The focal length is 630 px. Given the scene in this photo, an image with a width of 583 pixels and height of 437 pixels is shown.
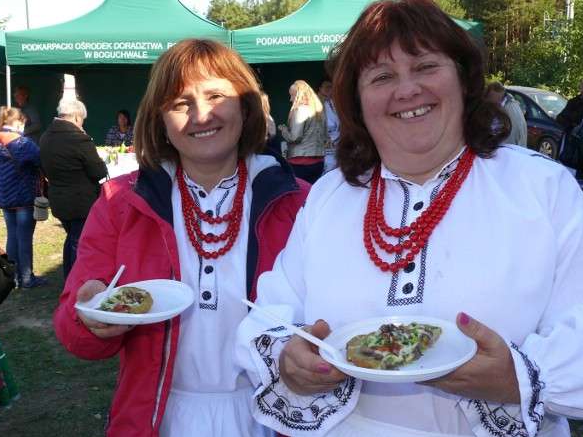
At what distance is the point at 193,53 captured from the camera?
1.88 meters

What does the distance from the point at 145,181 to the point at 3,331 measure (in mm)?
3968

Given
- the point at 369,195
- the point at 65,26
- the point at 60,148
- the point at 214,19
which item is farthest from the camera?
the point at 214,19

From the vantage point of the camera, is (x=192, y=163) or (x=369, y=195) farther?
(x=192, y=163)

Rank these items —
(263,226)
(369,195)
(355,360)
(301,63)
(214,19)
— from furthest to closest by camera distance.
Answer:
(214,19) → (301,63) → (263,226) → (369,195) → (355,360)

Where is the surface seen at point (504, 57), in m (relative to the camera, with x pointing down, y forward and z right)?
(-8.92, 34.73, 11.80)

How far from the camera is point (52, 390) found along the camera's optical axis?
13.9ft

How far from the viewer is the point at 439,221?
1.44m

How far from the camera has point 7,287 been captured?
3.35 m

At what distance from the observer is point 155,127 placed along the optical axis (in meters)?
1.98

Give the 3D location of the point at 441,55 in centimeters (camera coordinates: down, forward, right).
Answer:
(-38, 147, 35)

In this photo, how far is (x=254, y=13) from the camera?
60.0 metres

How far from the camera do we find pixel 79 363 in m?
4.59

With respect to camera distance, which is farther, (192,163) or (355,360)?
(192,163)

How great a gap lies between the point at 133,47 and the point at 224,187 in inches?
357

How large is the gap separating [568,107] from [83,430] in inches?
298

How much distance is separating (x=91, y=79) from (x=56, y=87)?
0.90 meters

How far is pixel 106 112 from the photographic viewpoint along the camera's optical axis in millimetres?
15325

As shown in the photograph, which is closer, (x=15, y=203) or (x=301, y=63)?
(x=15, y=203)

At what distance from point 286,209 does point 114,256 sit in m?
0.53

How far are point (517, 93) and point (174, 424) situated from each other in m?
13.1

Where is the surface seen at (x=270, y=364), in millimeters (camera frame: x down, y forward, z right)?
(342, 1469, -49)

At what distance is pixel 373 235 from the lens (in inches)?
58.8
